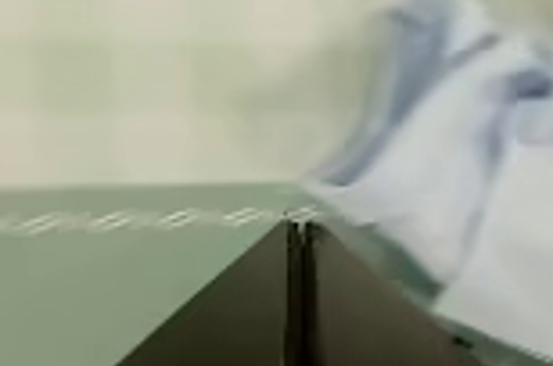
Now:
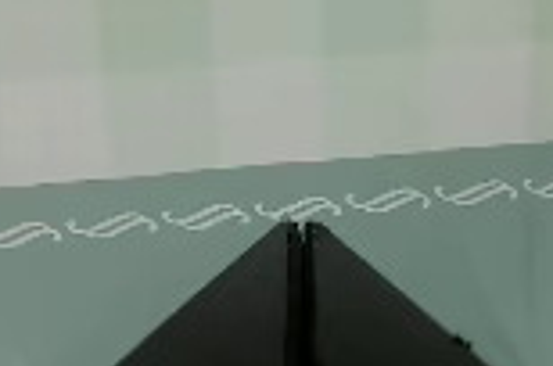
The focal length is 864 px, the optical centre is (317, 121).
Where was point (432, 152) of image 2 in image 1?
[243, 189]
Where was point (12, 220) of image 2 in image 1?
out of view
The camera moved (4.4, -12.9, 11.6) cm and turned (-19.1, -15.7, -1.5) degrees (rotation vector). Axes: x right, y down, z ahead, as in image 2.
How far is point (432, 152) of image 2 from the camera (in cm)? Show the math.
In image 1: (243, 189)
Lens distortion: small
Corrected for the turn = (243, 189) rotated by (19.1, 15.7, 1.5) degrees = (488, -106)
Shift in y = -106 - 152 = -258 px
Pixels from centre = -106 - 121 = -227 px
Depth = (focal length * move down - pixels from centre * move ahead) / shift = (864 * (-12.9) - (-227) * 11.6) / (-258) = (-11145.6 - (-2633.2)) / (-258) = -8512.4 / (-258) = 33.0 cm
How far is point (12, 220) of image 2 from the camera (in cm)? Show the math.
In image 1: out of view, so can't triangulate
Depth: about 31.9 cm
